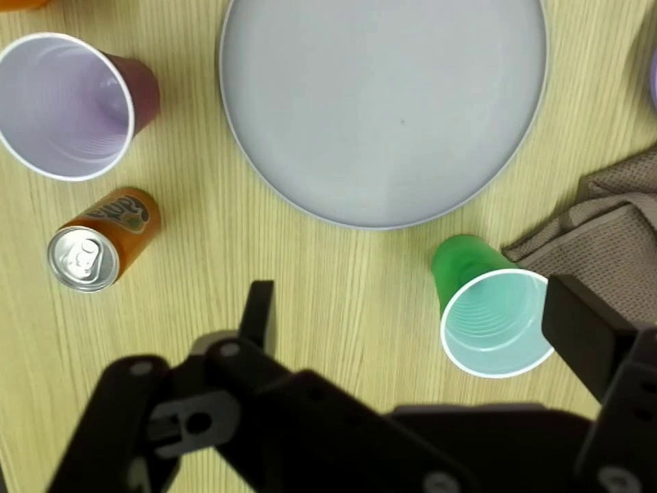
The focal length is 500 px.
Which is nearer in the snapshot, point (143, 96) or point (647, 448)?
point (647, 448)

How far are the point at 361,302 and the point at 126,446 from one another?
416 mm

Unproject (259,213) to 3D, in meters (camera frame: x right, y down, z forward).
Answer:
(-0.064, -0.031, 0.462)

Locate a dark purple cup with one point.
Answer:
(145, 90)

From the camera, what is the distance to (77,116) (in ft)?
1.271

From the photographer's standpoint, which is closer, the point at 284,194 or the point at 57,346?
the point at 284,194

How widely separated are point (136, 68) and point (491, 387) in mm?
452

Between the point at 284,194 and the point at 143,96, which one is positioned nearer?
the point at 143,96

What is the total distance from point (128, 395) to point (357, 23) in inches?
14.86

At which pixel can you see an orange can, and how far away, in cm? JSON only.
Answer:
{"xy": [127, 226], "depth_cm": 39.6}

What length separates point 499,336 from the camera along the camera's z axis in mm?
447

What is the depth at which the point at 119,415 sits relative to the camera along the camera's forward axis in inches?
3.67

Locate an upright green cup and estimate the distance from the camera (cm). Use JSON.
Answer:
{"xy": [456, 274], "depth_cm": 39.9}

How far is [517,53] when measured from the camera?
0.413m

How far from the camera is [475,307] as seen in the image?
484 mm

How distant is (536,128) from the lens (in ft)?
1.441

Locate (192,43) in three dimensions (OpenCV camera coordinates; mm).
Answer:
(-112, -168, 412)

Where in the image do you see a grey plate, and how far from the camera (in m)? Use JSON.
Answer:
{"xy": [383, 116], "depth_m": 0.432}

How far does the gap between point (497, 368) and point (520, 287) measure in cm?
7.3

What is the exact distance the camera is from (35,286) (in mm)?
489

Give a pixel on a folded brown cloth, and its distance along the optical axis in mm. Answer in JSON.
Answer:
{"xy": [620, 246], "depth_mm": 454}

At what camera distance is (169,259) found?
478 mm
